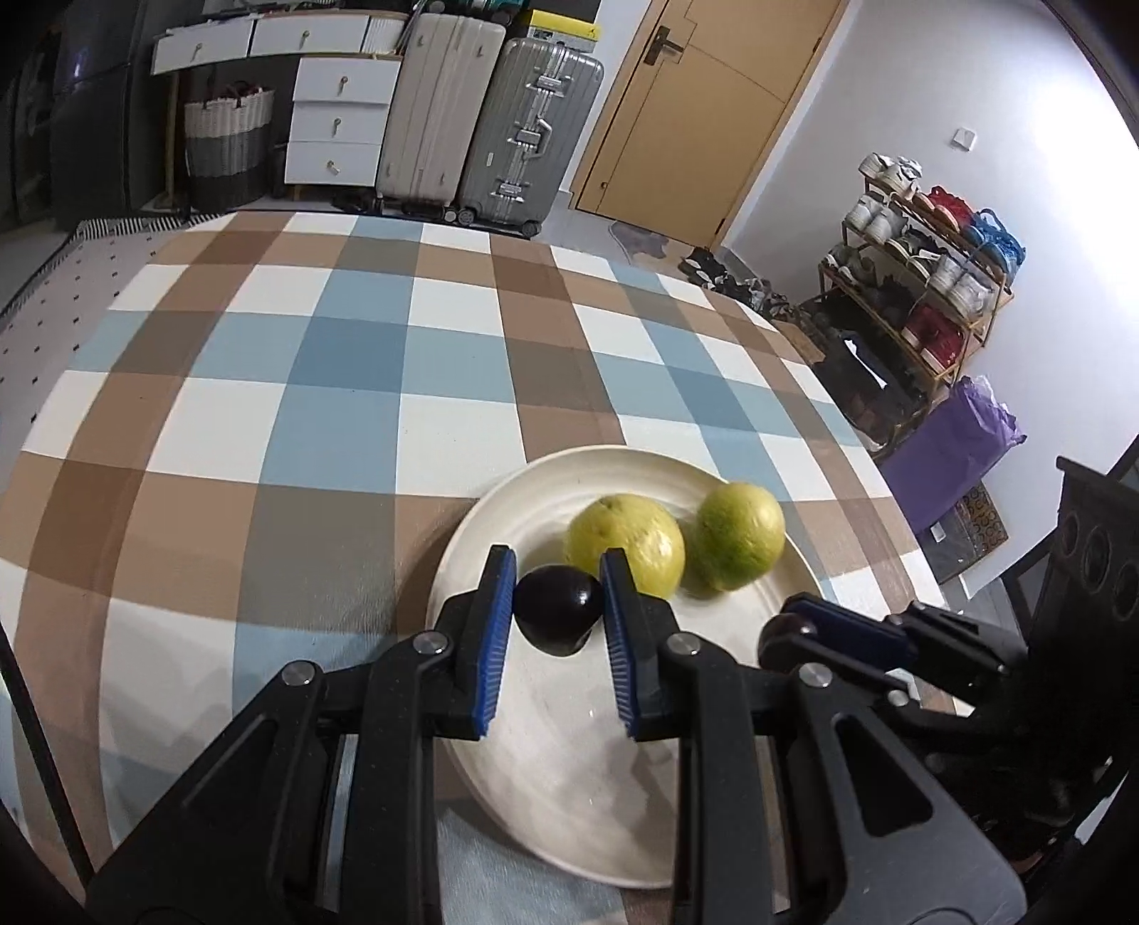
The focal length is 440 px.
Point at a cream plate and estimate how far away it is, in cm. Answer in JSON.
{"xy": [563, 755], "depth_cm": 13.1}
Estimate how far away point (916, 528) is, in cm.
106.4
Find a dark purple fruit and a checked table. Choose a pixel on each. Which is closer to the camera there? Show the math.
Dark purple fruit: pixel (557, 608), depth ≈ 10.8 cm
Checked table: pixel (342, 398), depth ≈ 20.8 cm
Depths: 10.8 < 20.8
Answer: dark purple fruit
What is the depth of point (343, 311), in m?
0.252
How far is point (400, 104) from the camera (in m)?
1.020
